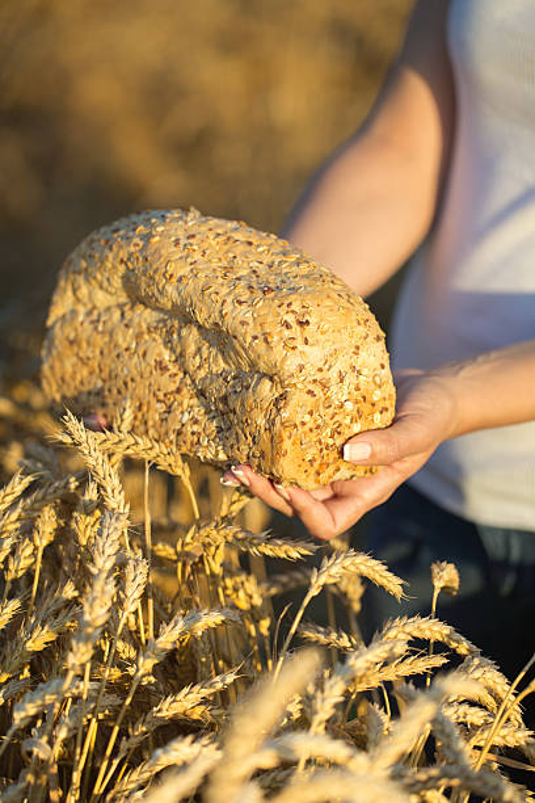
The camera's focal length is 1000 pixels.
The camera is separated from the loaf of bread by 62 centimeters.
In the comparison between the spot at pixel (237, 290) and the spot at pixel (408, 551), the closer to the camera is the spot at pixel (237, 290).
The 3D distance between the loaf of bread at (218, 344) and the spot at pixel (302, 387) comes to 7 centimeters.
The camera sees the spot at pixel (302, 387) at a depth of 58 centimeters.
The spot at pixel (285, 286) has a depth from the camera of 59 centimeters.
